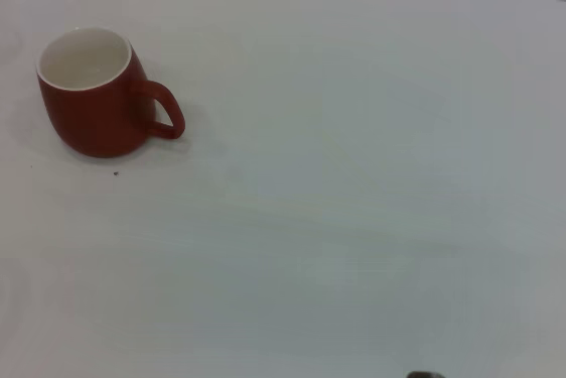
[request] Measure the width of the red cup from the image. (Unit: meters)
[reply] 0.090
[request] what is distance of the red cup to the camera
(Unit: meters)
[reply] 0.514
